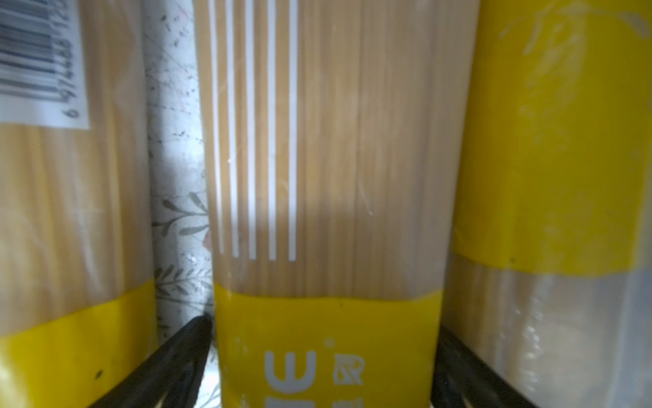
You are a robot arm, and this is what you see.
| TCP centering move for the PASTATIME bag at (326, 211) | Right: 0.00 m, up: 0.06 m |
